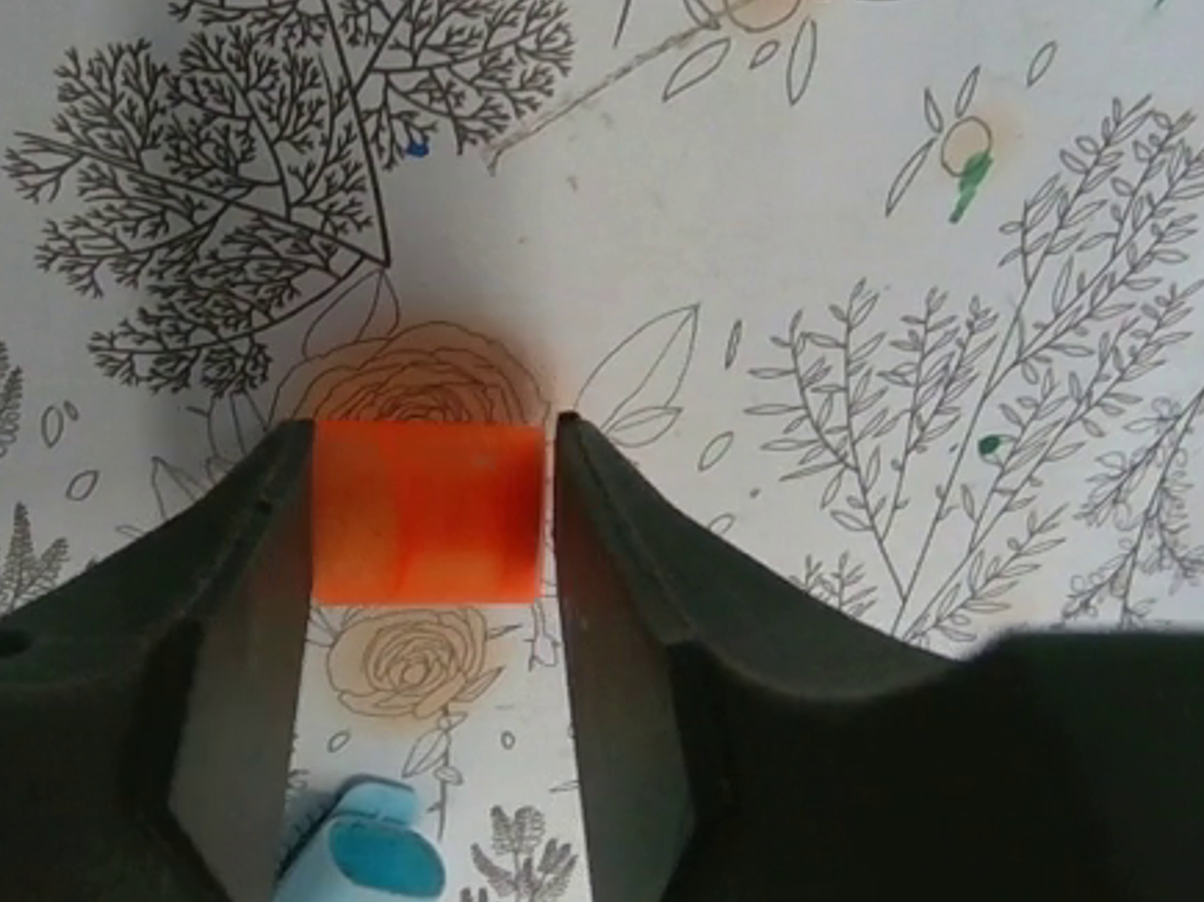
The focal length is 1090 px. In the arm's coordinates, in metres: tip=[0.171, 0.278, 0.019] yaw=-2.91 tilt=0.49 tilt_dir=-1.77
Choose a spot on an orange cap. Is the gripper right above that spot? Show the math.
Orange cap: pixel (424, 507)
Spot straight below the gripper: (436, 439)
Error right in the image: about -0.004 m
Error up in the image: about -0.003 m
Image right, in the arm's axes = (cos(yaw), sin(yaw)) = (cos(-2.91), sin(-2.91)) = (-0.973, -0.230)
Image up, in the arm's axes = (-sin(yaw), cos(yaw)) = (0.230, -0.973)
Move = error right * image right + error up * image up = -0.004 * (-0.973, -0.230) + (-0.003) * (0.230, -0.973) = (0.003, 0.004) m
Goal = tip + move = (0.171, 0.278) + (0.003, 0.004) = (0.174, 0.282) m
Length of the move = sqrt(0.003^2 + 0.004^2) = 0.005 m
Lined up (within 0.02 m)? 0.005 < 0.02, so yes
